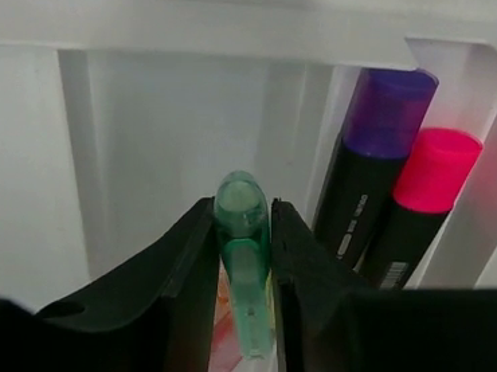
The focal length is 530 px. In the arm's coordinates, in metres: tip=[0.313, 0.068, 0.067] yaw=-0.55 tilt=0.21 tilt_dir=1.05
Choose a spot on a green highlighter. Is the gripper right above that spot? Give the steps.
Green highlighter: at (242, 216)
Spot straight below the gripper: (243, 212)
Error right in the picture ≈ 0.001 m
Error up in the picture ≈ 0.018 m
Picture right, in the arm's axes = (cos(yaw), sin(yaw)) = (cos(-0.55), sin(-0.55)) = (0.853, -0.523)
Picture up, in the arm's axes = (-sin(yaw), cos(yaw)) = (0.523, 0.853)
Move = error right × picture right + error up × picture up = 0.001 × (0.853, -0.523) + 0.018 × (0.523, 0.853) = (0.010, 0.015) m
Goal = tip + move = (0.313, 0.068) + (0.010, 0.015) = (0.323, 0.083) m
Length of the move = √(0.010² + 0.015²) = 0.018 m
Lined up (within 0.02 m)? 0.018 < 0.02, so yes
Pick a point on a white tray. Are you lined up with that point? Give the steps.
White tray: at (168, 26)
Spot straight below the gripper: (243, 212)
Error right in the picture ≈ -0.022 m
Error up in the picture ≈ 0.038 m
Picture right, in the arm's axes = (cos(yaw), sin(yaw)) = (cos(-0.55), sin(-0.55)) = (0.853, -0.523)
Picture up, in the arm's axes = (-sin(yaw), cos(yaw)) = (0.523, 0.853)
Move = error right × picture right + error up × picture up = -0.022 × (0.853, -0.523) + 0.038 × (0.523, 0.853) = (0.001, 0.044) m
Goal = tip + move = (0.313, 0.068) + (0.001, 0.044) = (0.314, 0.112) m
Length of the move = √(0.001² + 0.044²) = 0.044 m
Lined up (within 0.02 m)? 0.044 ≥ 0.02, so no
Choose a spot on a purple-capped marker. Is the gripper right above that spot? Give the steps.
Purple-capped marker: at (376, 153)
Spot straight below the gripper: (243, 212)
Error right in the picture ≈ 0.048 m
Error up in the picture ≈ -0.017 m (measured in the arm's xy plane; from this camera angle, the point appears above the landing spot)
Picture right, in the arm's axes = (cos(yaw), sin(yaw)) = (cos(-0.55), sin(-0.55)) = (0.853, -0.523)
Picture up, in the arm's axes = (-sin(yaw), cos(yaw)) = (0.523, 0.853)
Move = error right × picture right + error up × picture up = 0.048 × (0.853, -0.523) + (-0.017) × (0.523, 0.853) = (0.032, -0.040) m
Goal = tip + move = (0.313, 0.068) + (0.032, -0.040) = (0.345, 0.028) m
Length of the move = √(0.032² + (-0.040)²) = 0.051 m
Lined up (within 0.02 m)? 0.051 ≥ 0.02, so no
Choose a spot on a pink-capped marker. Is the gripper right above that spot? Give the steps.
Pink-capped marker: at (427, 184)
Spot straight below the gripper: (243, 212)
Error right in the picture ≈ 0.070 m
Error up in the picture ≈ -0.033 m (measured in the arm's xy plane; from this camera angle, the point appears above the landing spot)
Picture right, in the arm's axes = (cos(yaw), sin(yaw)) = (cos(-0.55), sin(-0.55)) = (0.853, -0.523)
Picture up, in the arm's axes = (-sin(yaw), cos(yaw)) = (0.523, 0.853)
Move = error right × picture right + error up × picture up = 0.070 × (0.853, -0.523) + (-0.033) × (0.523, 0.853) = (0.042, -0.065) m
Goal = tip + move = (0.313, 0.068) + (0.042, -0.065) = (0.355, 0.003) m
Length of the move = √(0.042² + (-0.065)²) = 0.077 m
Lined up (within 0.02 m)? 0.077 ≥ 0.02, so no
